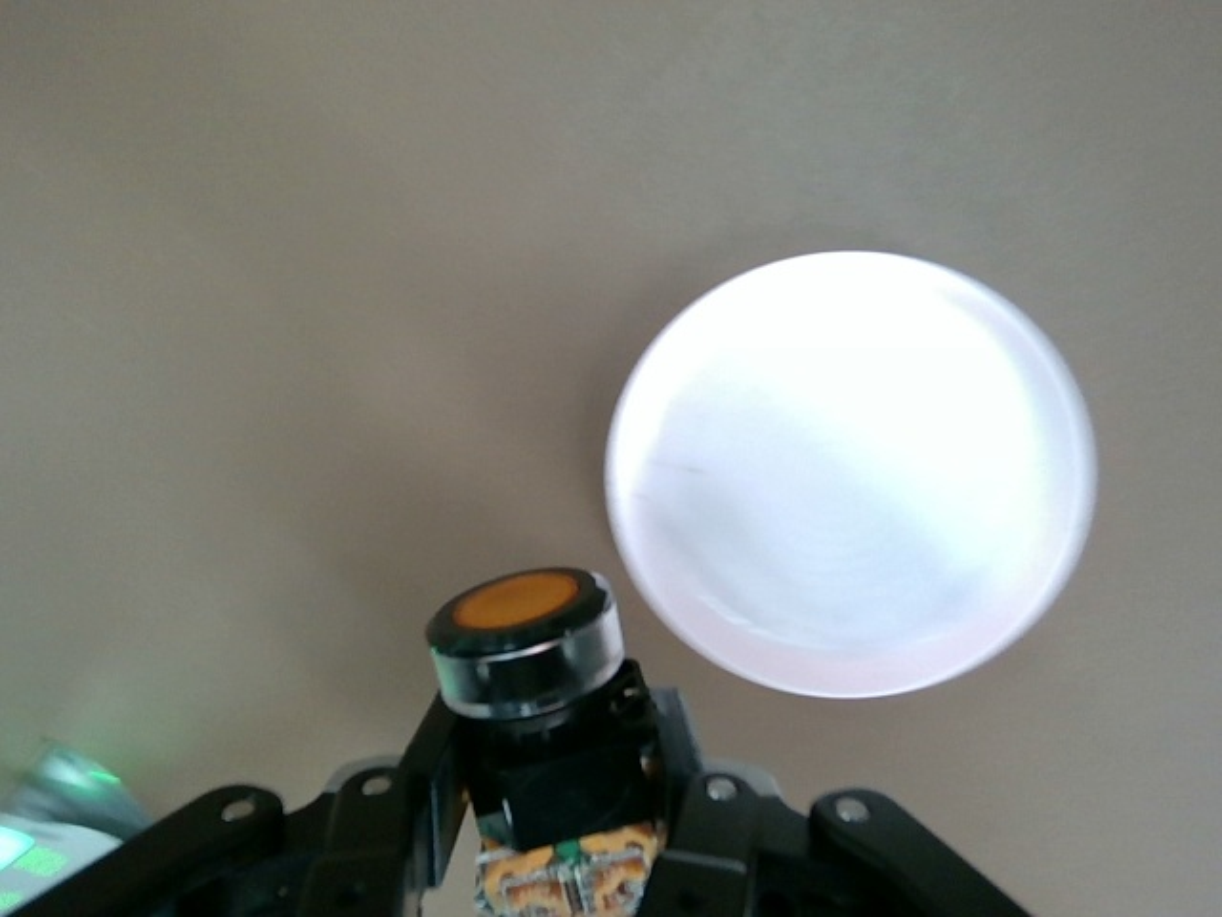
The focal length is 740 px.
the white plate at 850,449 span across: 7.4 inches
